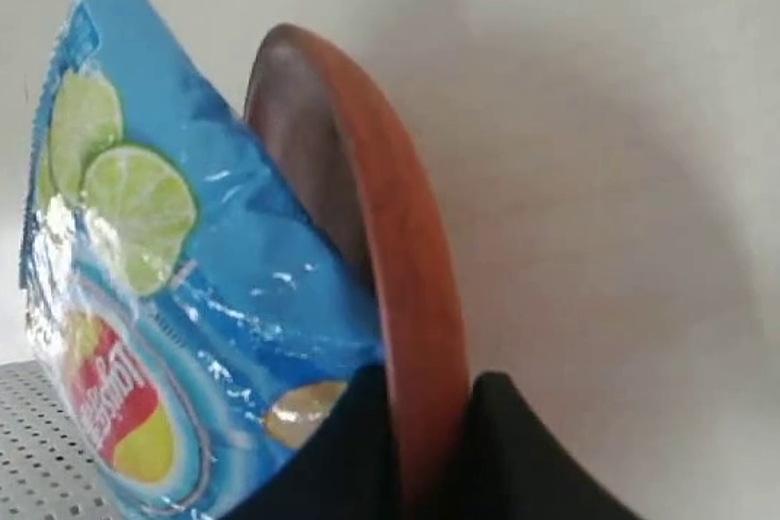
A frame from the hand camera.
Aiming the tool tip at the plate at pixel x=386, y=257 without moving forward requires 5 millimetres to the left and 37 millimetres up.
Along the camera's viewing axis, the plate at pixel x=386, y=257 is 99 millimetres out.
